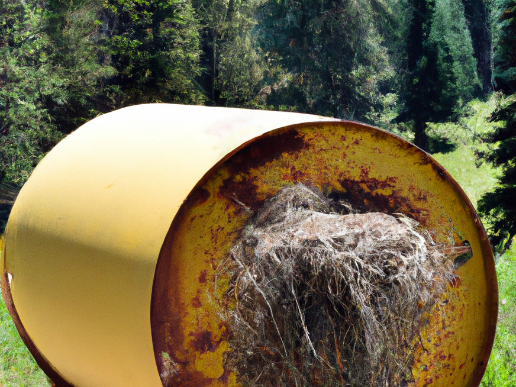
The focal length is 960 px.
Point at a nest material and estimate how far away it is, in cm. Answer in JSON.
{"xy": [327, 315], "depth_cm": 142.3}
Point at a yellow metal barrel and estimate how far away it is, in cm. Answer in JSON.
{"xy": [169, 250], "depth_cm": 146.1}
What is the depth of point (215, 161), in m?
1.450
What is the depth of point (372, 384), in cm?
146.4
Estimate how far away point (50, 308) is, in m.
1.735
